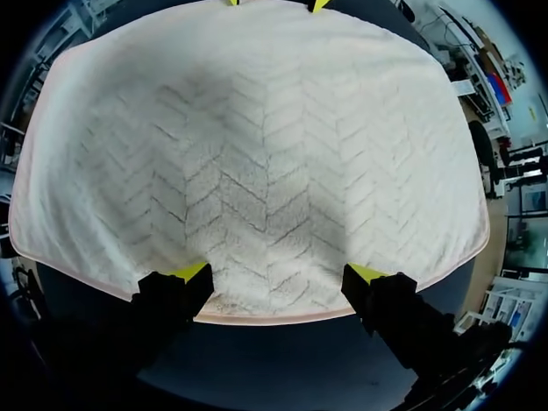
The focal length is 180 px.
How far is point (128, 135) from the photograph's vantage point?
0.355ft

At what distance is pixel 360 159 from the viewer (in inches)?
4.83

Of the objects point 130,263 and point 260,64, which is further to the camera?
point 260,64

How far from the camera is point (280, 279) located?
10.9 centimetres

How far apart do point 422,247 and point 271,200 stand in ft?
0.459

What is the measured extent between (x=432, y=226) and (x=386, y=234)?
6.5 cm

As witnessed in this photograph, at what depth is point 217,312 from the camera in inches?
4.07

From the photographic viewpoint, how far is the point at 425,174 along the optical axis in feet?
0.424

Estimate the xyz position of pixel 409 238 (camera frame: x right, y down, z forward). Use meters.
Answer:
(0.113, 0.028, 0.122)

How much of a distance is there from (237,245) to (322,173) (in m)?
0.072

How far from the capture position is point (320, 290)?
111mm

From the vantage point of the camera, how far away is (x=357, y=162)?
12.2 cm

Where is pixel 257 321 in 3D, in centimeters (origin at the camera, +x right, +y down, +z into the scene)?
(-1.2, 7.7, 10.5)

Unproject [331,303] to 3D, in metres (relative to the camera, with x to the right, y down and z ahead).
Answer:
(0.040, 0.068, 0.111)

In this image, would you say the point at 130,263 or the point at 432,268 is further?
the point at 432,268

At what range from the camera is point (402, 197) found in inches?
4.89

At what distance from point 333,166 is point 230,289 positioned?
0.106 meters

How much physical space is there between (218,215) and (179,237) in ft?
0.103

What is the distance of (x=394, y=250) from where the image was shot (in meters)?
0.119

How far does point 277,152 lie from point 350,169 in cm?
5.2
